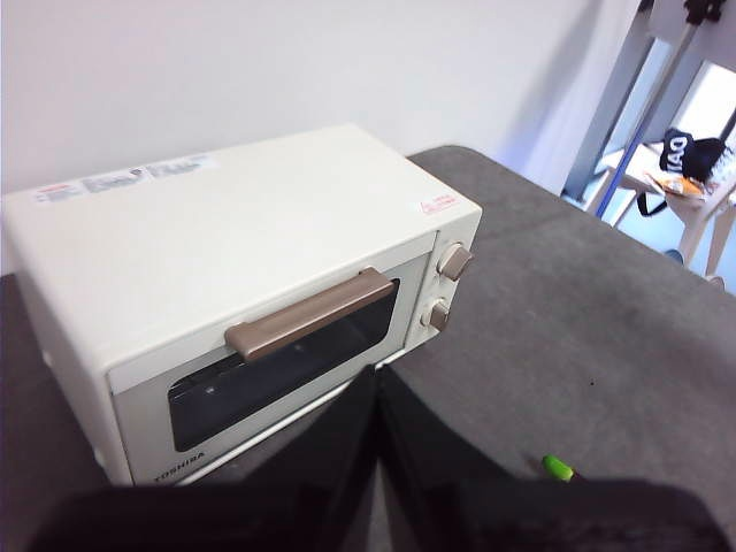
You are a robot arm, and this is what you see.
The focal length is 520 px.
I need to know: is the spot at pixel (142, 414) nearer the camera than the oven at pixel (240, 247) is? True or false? true
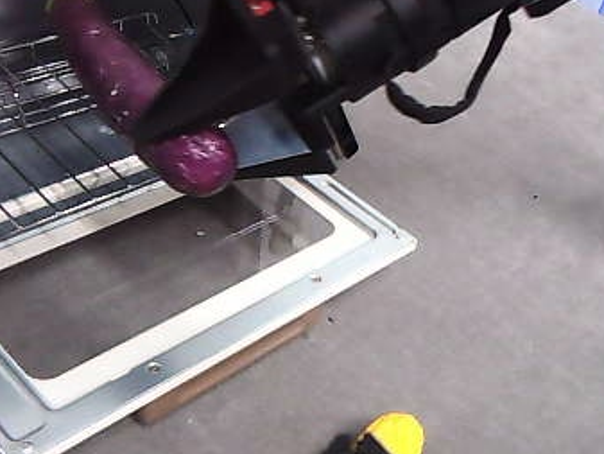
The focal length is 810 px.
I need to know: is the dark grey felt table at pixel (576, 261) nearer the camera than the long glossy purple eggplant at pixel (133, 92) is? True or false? false
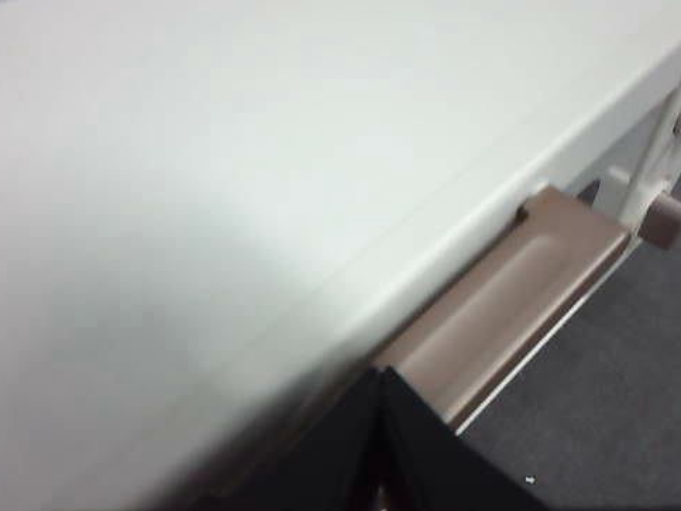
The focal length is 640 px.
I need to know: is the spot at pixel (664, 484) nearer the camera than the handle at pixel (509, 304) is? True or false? false
